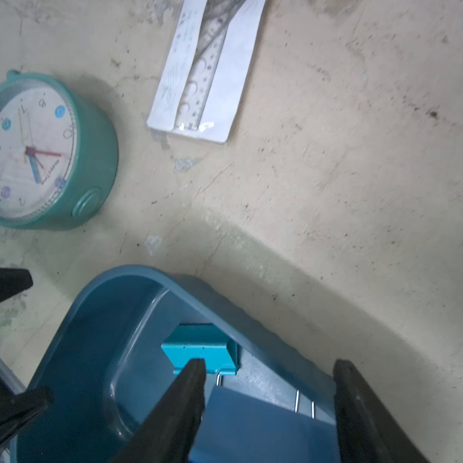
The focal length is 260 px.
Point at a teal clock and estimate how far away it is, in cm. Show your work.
Position in the image: (39, 140)
Edge pixels: (6, 226), (72, 93)
Span in pixels = √((72 − 6)² + (226 − 93)²) = 148 px
True span ≈ 11.7 cm
Distance = focal length × true span ÷ span in pixels = 260 × 11.7 ÷ 148 = 20.6 cm
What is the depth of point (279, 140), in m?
0.214
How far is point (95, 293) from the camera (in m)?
0.167
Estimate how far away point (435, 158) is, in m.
0.189
